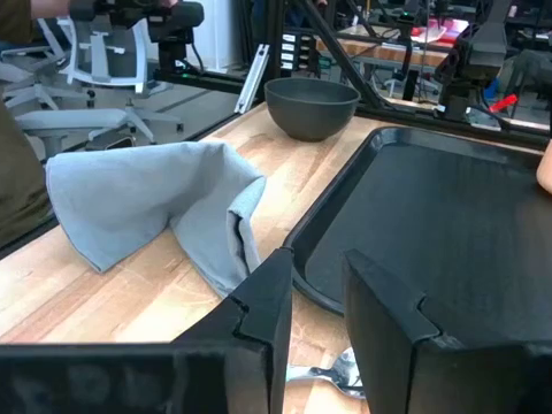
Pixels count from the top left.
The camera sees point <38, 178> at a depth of 68.4 cm.
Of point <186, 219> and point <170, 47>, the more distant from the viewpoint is point <170, 47>.
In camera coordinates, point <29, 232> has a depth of 35.4 cm.
